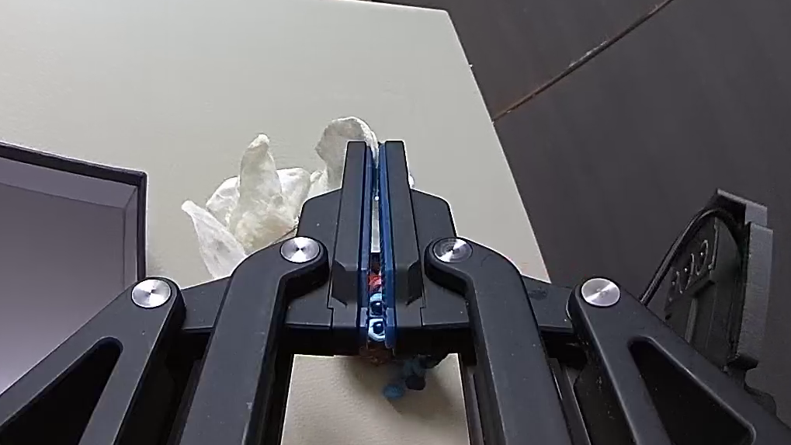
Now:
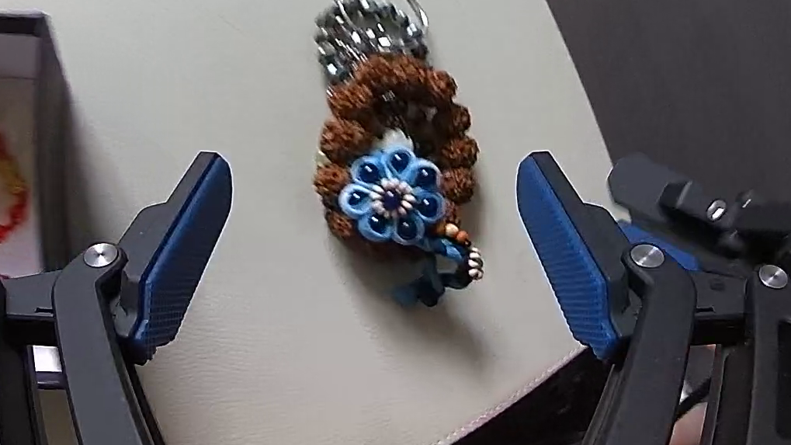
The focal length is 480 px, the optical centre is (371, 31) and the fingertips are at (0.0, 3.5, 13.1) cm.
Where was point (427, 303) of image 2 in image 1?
[415, 388]
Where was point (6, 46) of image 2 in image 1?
[104, 187]
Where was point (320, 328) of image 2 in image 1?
[328, 412]
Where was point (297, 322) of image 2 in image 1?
[311, 408]
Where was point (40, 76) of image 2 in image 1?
[136, 213]
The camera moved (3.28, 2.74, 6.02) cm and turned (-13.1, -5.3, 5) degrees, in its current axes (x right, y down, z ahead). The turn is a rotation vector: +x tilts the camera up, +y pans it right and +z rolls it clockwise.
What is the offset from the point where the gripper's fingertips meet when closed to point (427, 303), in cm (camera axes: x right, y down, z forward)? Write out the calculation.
In image 1: (415, 388)
Lens distortion: too large to triangulate
Depth by eye ≈ 18.2 cm
Right of the camera ≈ 2.4 cm
Down from the camera ≈ 11.7 cm
From the fingertips = (right, down, depth) - fingertips = (2.4, 11.7, 18.2) - (0.0, 3.5, 13.1) = (2.4, 8.2, 5.1) cm
Would closing now pinch that exact spot? no
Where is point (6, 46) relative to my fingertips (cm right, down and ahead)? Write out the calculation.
In image 1: (104, 187)
Lens distortion: too large to triangulate
Depth by eye ≈ 12.8 cm
Right of the camera ≈ -12.4 cm
Down from the camera ≈ 0.5 cm
From the fingertips = (right, down, depth) - fingertips = (-12.4, 0.5, 12.8) - (0.0, 3.5, 13.1) = (-12.4, -3.0, -0.3) cm
Would closing now pinch that exact spot? no
